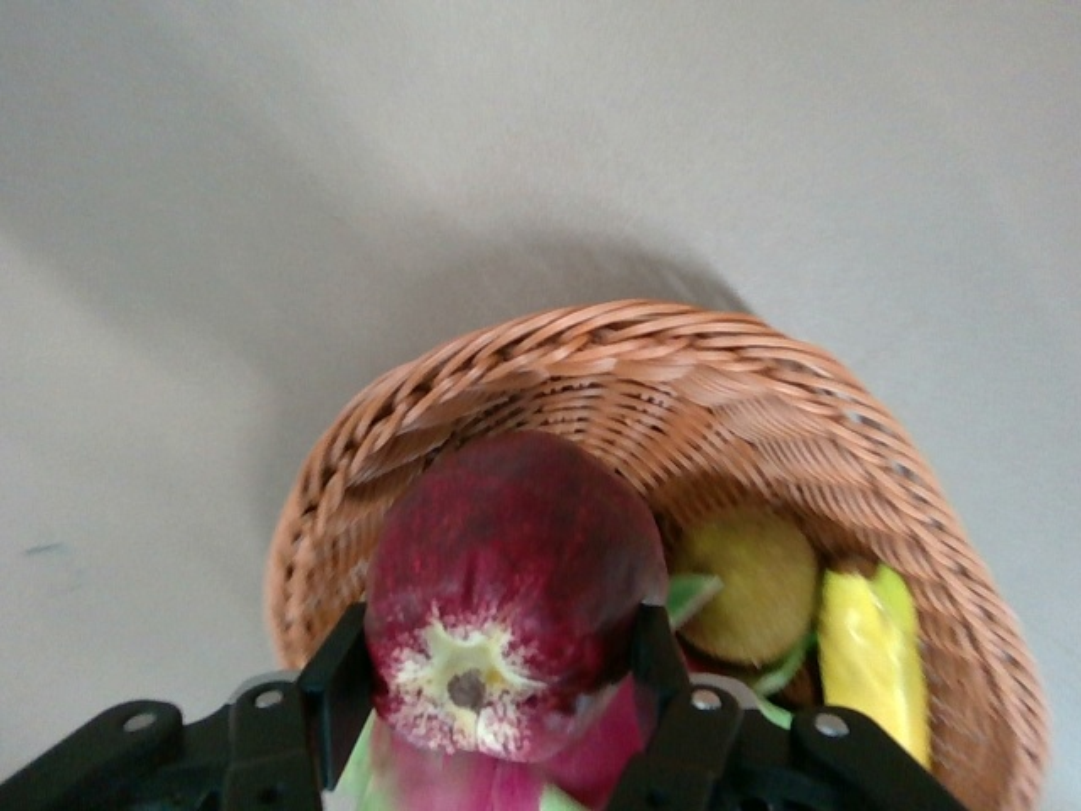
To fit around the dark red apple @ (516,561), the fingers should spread 61 millimetres.
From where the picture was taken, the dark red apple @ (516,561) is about 132 millimetres away.
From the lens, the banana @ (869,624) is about 239 millimetres away.
